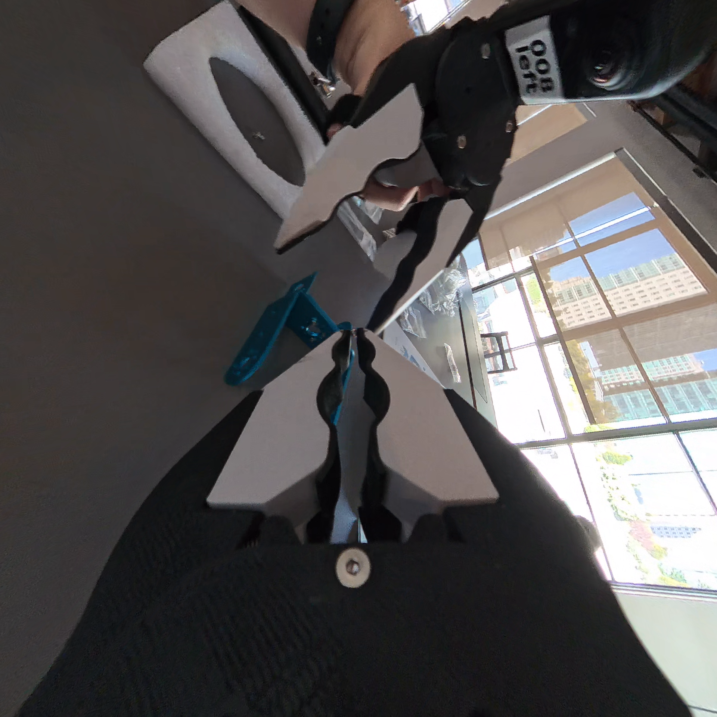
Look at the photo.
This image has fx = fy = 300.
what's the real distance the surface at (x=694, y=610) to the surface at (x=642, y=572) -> 62.8 cm
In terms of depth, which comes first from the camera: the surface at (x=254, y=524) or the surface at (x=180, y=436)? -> the surface at (x=254, y=524)
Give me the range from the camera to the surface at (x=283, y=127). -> 25.2 cm
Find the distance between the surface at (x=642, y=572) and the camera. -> 242.4 cm
